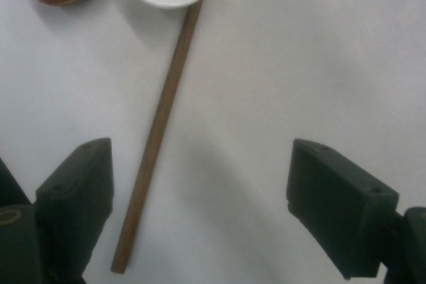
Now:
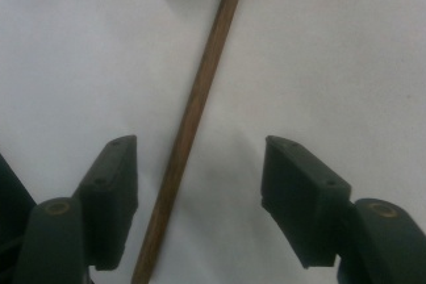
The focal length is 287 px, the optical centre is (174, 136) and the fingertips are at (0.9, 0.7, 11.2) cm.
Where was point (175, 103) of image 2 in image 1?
[146, 115]
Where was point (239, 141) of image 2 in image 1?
[203, 145]
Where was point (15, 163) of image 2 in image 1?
[13, 168]
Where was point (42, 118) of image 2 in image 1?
[38, 130]
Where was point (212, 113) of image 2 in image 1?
[176, 123]
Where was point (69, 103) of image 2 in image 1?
[59, 116]
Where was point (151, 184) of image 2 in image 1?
[128, 183]
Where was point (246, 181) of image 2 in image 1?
[219, 179]
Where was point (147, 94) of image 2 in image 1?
[123, 108]
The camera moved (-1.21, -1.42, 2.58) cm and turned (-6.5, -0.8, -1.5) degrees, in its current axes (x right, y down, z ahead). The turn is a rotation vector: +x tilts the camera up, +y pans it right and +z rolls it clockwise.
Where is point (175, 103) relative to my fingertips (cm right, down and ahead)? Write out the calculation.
Same point in image 1: (146, 115)
Lens distortion: small
With the camera's turn undone = (146, 115) rotated by (6.5, 0.8, 1.5) degrees = (151, 81)
Disparity in x = 151 - 175 = -24 px
Pixels from centre = 151 - 174 = -23 px
Depth = (focal length * move right - pixels from centre * move ahead) / disparity = (287 * (-1.21) - (-23) * 2.58) / (-24) = (-347.27 - (-59.34)) / (-24) = -287.93 / (-24) = 12.0 cm
Right of the camera = (x - centre x) * depth / focal length = (175 - 174) * 12.0 / 287 = 0.0 cm
Down from the camera = (y - centre y) * depth / focal length = (103 - 136) * 12.0 / 287 = -1.4 cm
Offset = (right, down, depth) - fingertips = (0.0, -1.4, 12.0) - (0.9, 0.7, 11.2) = (-0.9, -2.1, 0.8) cm
If I closed now, would that point be between the fingertips? maybe
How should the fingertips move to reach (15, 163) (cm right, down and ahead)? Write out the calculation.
Same point in image 1: (13, 168)
Lens distortion: small
With the camera's turn undone = (13, 168) rotated by (6.5, 0.8, 1.5) degrees = (19, 131)
Disparity in y = 131 - 163 = -32 px
Pixels from centre = 131 - 136 = -5 px
Depth = (focal length * move down - pixels from centre * move ahead) / disparity = (287 * (-1.42) - (-5) * 2.58) / (-32) = (-407.54 - (-12.9)) / (-32) = -394.64 / (-32) = 12.3 cm
Right of the camera = (x - centre x) * depth / focal length = (15 - 174) * 12.3 / 287 = -6.8 cm
Down from the camera = (y - centre y) * depth / focal length = (163 - 136) * 12.3 / 287 = 1.2 cm
Offset = (right, down, depth) - fingertips = (-6.8, 1.2, 12.3) - (0.9, 0.7, 11.2) = (-7.7, 0.5, 1.1) cm
If I closed now, would that point be between the fingertips? no
